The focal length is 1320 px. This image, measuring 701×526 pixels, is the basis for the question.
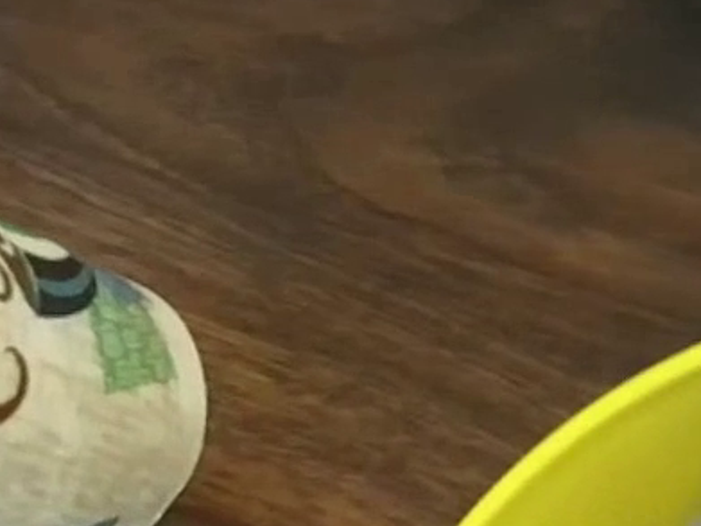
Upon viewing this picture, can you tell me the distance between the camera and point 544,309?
24.9 centimetres

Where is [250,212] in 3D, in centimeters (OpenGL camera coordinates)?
(-1.9, 1.0, -28.2)

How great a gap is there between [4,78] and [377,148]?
9.4 centimetres

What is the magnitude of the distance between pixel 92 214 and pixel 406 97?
0.075 m

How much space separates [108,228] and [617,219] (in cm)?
11.2

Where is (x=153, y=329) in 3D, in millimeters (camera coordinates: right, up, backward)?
(-36, -13, -266)

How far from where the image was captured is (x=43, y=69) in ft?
1.030

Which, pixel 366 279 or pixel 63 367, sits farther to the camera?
pixel 366 279

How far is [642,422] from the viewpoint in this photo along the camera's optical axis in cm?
17.3

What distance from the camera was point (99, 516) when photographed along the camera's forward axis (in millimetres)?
252

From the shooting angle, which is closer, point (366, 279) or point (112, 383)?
point (112, 383)

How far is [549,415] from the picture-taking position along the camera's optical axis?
0.801 ft

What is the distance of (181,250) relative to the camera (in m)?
0.288

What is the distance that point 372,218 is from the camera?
26.9 centimetres

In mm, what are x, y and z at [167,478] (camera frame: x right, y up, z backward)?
(-34, -42, -268)

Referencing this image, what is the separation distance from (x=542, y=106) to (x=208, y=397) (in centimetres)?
8.9

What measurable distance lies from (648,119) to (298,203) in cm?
7.5

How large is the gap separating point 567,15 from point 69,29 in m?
0.116

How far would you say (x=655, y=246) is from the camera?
9.49 inches

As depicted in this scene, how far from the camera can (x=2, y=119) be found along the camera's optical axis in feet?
1.037
